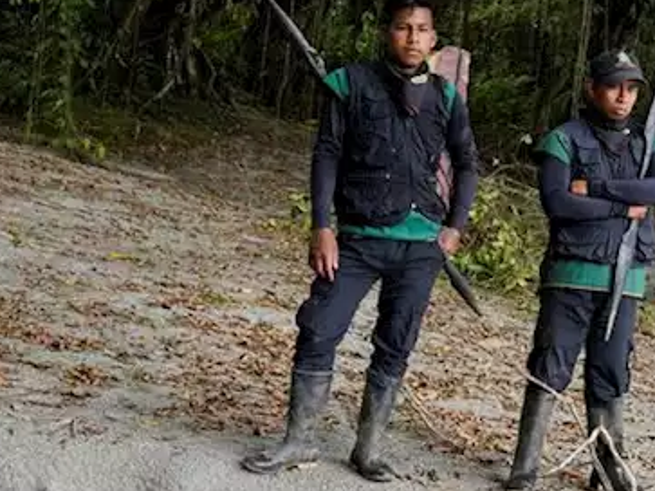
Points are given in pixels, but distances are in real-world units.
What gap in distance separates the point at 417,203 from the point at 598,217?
26.6 inches

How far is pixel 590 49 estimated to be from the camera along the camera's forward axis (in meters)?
17.3

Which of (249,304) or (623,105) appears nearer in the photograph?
(623,105)

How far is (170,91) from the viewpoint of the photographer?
17.6 meters

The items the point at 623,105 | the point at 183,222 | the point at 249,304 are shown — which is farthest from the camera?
the point at 183,222

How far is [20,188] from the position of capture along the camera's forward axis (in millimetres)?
12955

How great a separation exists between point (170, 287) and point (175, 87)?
7.61m

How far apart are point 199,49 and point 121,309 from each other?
8907 millimetres

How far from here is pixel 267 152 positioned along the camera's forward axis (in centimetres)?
1684

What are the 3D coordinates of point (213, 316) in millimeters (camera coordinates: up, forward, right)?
(-388, 9702, -601)

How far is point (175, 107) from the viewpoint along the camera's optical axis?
1753cm

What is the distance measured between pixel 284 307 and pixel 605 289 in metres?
4.08

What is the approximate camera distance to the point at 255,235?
13102 millimetres

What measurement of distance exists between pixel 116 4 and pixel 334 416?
10.1 metres

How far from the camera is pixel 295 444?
6583mm

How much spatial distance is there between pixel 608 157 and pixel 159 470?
1.98 metres

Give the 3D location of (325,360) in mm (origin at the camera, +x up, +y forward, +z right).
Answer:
(-427, 6604, -3)

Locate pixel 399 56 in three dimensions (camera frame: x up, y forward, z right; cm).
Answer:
(70, 658, 27)

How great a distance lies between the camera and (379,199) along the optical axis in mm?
6511

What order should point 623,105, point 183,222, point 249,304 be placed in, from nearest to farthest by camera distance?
point 623,105 → point 249,304 → point 183,222

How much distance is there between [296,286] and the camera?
37.2 feet

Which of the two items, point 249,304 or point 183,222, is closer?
point 249,304
